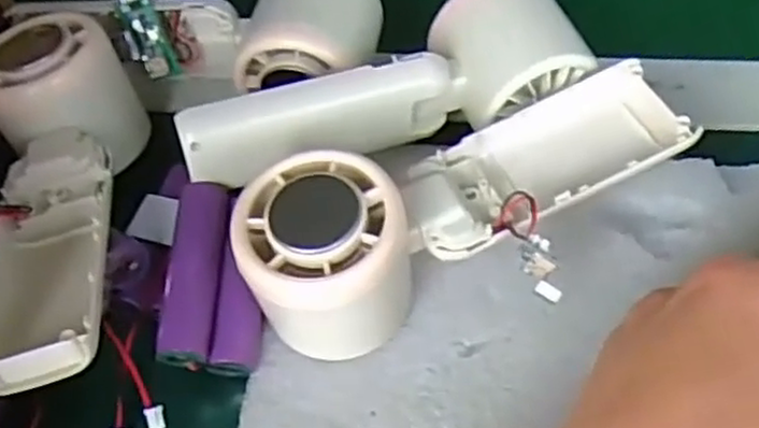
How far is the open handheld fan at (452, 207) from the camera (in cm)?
28.5
